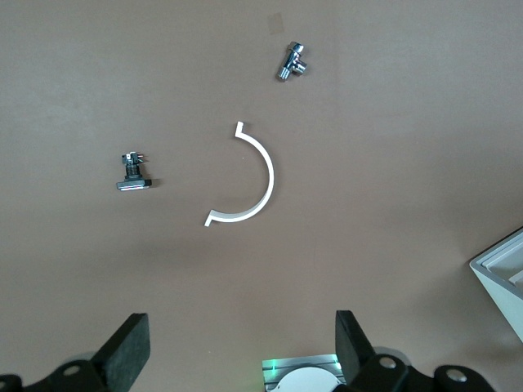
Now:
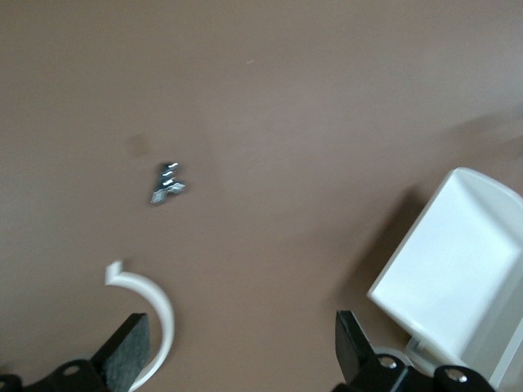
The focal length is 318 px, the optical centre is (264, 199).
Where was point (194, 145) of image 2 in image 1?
[324, 31]
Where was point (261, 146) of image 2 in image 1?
[386, 42]
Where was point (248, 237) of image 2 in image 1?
[351, 126]
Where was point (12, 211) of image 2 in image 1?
[174, 65]
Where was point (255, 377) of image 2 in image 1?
[327, 244]
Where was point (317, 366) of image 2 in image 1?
[381, 252]
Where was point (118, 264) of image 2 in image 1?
[241, 124]
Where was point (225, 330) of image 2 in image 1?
[312, 200]
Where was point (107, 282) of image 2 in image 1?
[231, 137]
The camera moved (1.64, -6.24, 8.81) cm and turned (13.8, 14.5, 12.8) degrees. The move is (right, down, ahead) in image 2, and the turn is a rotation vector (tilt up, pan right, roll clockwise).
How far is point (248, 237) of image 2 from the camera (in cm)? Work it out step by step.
In image 1: (351, 126)
Lens distortion: small
With the camera's turn undone = (351, 126) rotated by (-13.8, -14.5, -12.8) degrees = (259, 197)
Shift in y = 197 - 237 = -40 px
Pixels from centre = 197 - 199 = -2 px
Depth = (focal length * move down - pixels from centre * move ahead) / shift = (318 * (-6.24) - (-2) * 8.81) / (-40) = (-1984.32 - (-17.62)) / (-40) = -1966.7 / (-40) = 49.2 cm
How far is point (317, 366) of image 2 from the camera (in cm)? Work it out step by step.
In image 1: (381, 252)
Lens distortion: small
With the camera's turn undone = (381, 252) rotated by (-13.8, -14.5, -12.8) degrees = (317, 310)
Shift in y = 310 - 366 = -56 px
Pixels from centre = 310 - 199 = 111 px
Depth = (focal length * move down - pixels from centre * move ahead) / shift = (318 * (-6.24) - 111 * 8.81) / (-56) = (-1984.32 - 977.91) / (-56) = -2962.23 / (-56) = 52.9 cm
